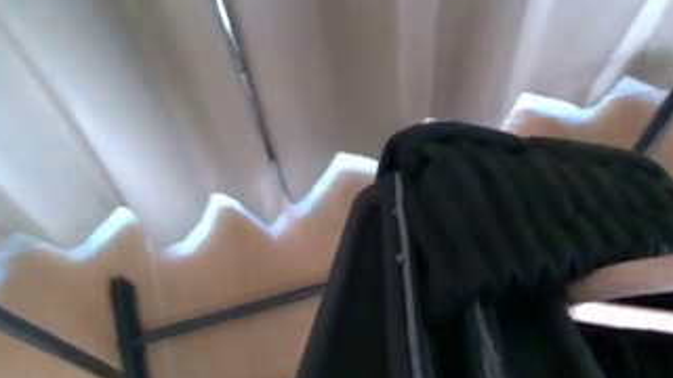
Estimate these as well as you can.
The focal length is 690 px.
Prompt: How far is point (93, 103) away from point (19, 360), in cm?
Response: 60.6 cm

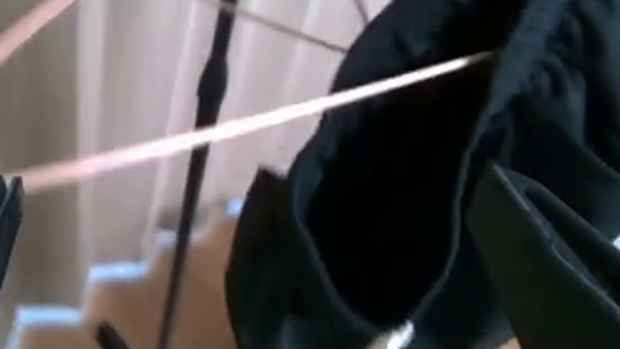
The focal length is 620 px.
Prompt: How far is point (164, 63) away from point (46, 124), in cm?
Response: 22.1 cm

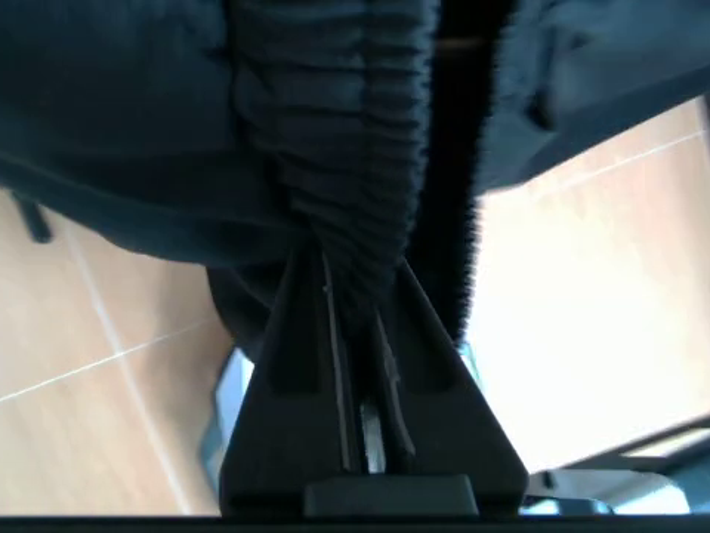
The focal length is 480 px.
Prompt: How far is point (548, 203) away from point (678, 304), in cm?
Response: 49.0 cm

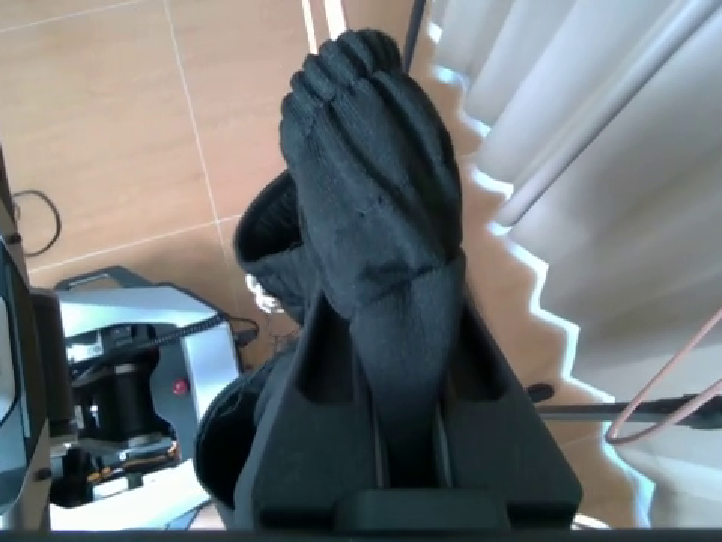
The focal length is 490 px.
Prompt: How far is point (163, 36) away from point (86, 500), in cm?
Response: 130.5 cm

